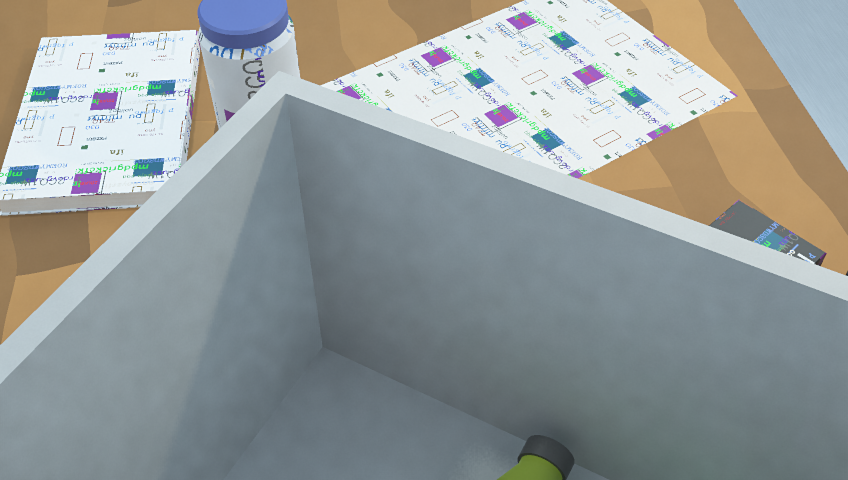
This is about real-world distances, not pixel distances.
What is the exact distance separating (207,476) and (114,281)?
0.19 m

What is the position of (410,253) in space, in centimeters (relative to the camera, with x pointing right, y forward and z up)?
(-0.7, 51.9, -0.7)

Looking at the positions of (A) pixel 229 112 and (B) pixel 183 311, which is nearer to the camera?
(B) pixel 183 311

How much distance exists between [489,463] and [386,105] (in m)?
0.34

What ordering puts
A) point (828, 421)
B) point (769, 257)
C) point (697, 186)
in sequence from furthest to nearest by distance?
point (697, 186), point (828, 421), point (769, 257)

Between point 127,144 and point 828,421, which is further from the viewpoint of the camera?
point 127,144

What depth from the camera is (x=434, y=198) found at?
47.7 cm

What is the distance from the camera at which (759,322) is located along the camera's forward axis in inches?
16.68

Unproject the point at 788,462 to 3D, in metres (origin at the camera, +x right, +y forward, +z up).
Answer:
(0.182, 0.480, -0.111)

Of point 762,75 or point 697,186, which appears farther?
point 762,75

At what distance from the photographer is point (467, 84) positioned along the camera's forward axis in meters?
0.82

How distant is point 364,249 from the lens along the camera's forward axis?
1.764 feet

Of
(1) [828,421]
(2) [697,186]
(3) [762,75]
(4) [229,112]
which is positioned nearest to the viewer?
(1) [828,421]

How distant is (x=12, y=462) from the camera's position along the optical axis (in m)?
0.39

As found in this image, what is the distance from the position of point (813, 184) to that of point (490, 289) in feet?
1.19

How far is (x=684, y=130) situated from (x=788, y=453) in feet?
1.20

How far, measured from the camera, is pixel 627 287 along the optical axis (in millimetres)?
451

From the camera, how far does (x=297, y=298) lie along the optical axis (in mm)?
578

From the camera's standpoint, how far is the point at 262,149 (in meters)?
0.48

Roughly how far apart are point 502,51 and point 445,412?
37.4 cm

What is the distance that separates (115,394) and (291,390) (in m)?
0.19

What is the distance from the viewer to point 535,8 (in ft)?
2.94

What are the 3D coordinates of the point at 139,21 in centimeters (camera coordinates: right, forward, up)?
(-26.2, 88.6, 20.1)
